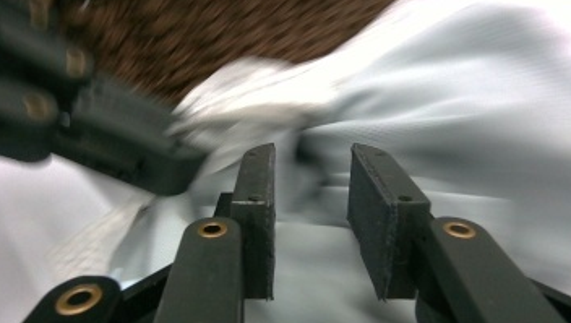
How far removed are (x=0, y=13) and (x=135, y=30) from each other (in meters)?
0.061

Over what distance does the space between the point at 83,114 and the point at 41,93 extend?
0.040 ft

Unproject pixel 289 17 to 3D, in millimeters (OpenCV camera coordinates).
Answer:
(3, -93, 223)

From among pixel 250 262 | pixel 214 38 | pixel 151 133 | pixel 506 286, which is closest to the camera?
pixel 506 286

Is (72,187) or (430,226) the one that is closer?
(430,226)

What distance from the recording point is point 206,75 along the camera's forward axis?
201mm

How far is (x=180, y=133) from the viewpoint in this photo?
10.5cm

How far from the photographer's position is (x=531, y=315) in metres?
0.049

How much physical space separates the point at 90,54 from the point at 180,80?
50 millimetres

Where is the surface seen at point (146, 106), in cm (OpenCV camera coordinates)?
(-4.1, -1.6, 10.3)

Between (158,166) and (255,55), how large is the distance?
0.139m

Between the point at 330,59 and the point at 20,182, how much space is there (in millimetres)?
228

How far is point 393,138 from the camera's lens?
160 mm

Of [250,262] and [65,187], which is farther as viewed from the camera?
[65,187]

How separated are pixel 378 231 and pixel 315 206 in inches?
3.02

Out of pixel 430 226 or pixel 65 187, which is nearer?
pixel 430 226

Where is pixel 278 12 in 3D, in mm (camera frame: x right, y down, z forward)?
(-5, -92, 213)

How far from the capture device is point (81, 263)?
0.181 metres

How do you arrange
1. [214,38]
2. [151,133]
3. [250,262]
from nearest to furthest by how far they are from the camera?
[250,262]
[151,133]
[214,38]

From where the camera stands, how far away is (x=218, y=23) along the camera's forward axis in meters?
0.186

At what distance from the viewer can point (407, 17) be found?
0.297m

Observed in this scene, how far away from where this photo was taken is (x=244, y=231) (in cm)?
7.4

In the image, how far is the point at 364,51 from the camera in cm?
27.3
